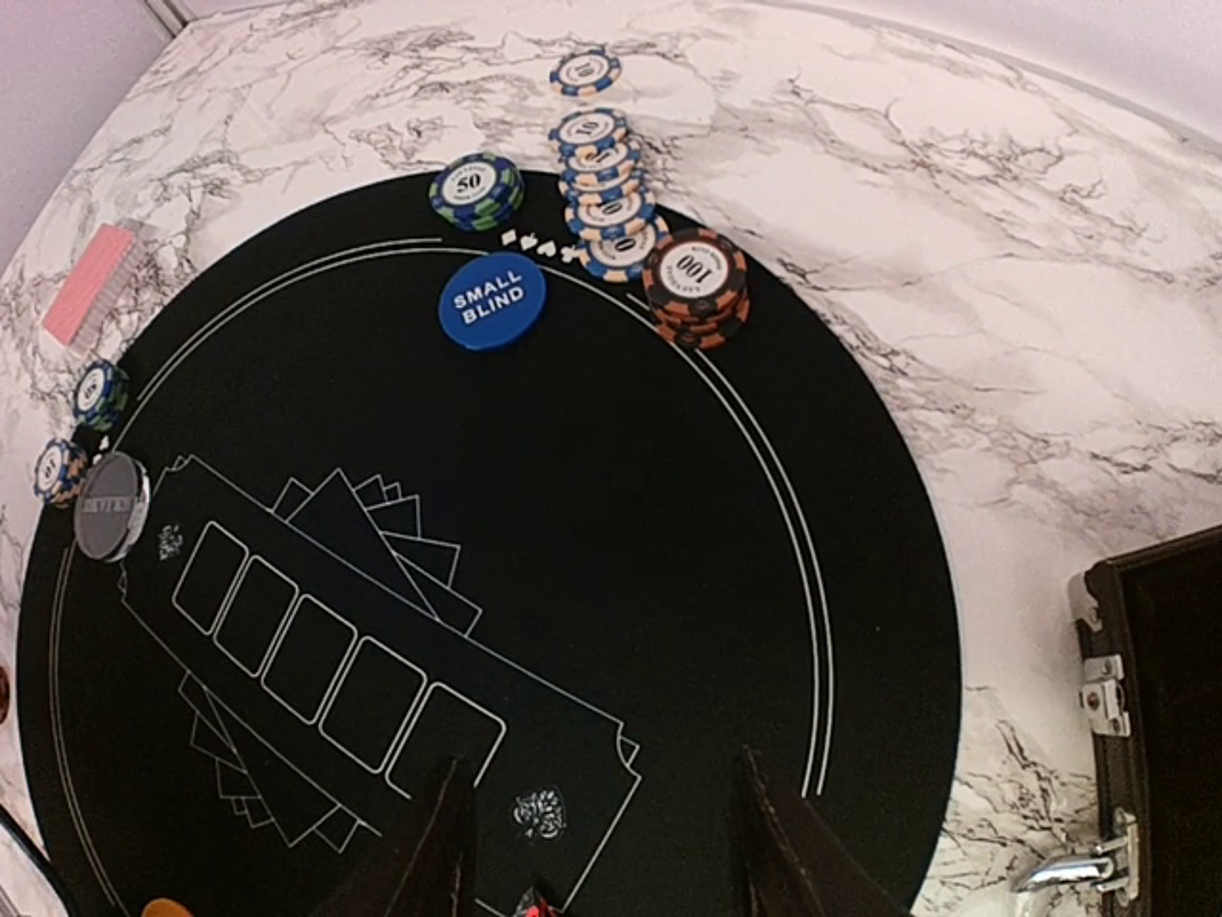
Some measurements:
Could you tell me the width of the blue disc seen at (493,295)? 4.8cm
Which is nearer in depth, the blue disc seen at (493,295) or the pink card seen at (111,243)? the blue disc
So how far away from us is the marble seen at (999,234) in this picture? 24.3cm
